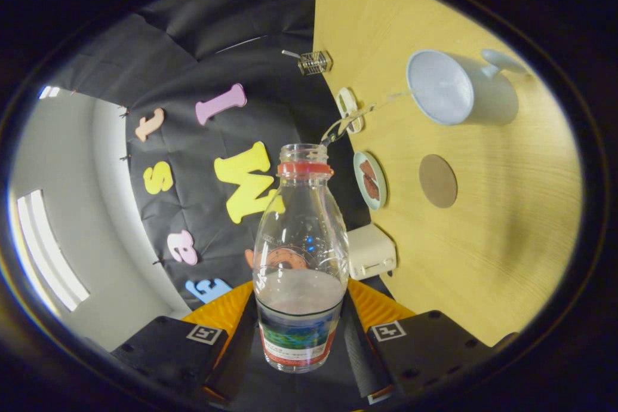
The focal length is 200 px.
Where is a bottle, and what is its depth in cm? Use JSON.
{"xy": [303, 263], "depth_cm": 9.3}
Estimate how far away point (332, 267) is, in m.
0.10
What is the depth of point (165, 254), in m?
1.12
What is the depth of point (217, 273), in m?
1.06
